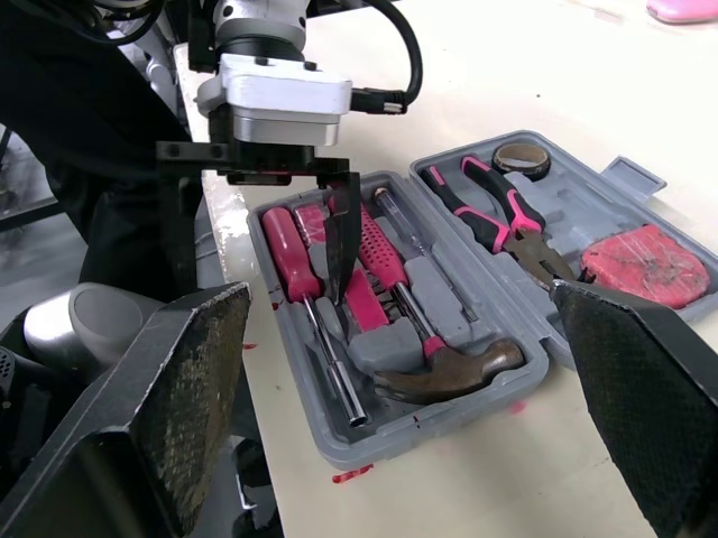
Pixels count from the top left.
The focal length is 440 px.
I want to know how far the tape roll seen at [523, 160] is from the camera. Report lengths in metres. Leave out the unit.
=> 0.339
I want to know how far the hammer seen at [450, 370] is from the camera. Report lengths in metres. Leave out the unit.
=> 0.215
I want to know how far the surface at [352, 328] is from the camera. Report lengths in metres. Leave out the unit.
=> 0.248
